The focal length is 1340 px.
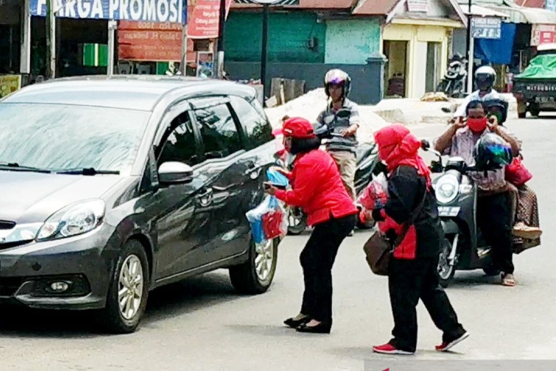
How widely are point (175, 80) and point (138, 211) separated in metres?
1.89

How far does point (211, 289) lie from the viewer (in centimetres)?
1150

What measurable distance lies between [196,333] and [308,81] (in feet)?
116

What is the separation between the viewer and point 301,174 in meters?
9.42

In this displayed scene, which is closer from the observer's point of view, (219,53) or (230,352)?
(230,352)

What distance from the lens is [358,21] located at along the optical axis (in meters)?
43.7

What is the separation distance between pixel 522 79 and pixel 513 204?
87.1 feet

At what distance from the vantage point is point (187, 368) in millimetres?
8188

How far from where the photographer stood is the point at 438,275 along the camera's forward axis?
8.87 m

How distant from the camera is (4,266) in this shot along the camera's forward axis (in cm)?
864

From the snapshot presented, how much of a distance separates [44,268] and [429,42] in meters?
41.6

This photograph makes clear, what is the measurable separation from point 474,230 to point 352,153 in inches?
119

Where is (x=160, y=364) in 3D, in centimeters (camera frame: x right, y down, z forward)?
(-73, 111, 829)

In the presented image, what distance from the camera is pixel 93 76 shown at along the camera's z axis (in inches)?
434

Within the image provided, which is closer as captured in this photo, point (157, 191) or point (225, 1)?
point (157, 191)

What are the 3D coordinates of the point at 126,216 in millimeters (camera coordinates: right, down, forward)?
(-1029, 211, 9071)

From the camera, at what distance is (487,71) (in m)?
12.4

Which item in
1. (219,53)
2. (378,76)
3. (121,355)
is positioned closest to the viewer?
(121,355)

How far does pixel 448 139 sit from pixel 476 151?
44cm

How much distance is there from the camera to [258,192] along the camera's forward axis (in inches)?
440

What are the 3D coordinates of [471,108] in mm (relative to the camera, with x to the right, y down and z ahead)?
(1728, -691, 11983)

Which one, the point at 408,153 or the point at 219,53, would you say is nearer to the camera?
the point at 408,153

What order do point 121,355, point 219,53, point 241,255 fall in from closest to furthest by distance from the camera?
1. point 121,355
2. point 241,255
3. point 219,53
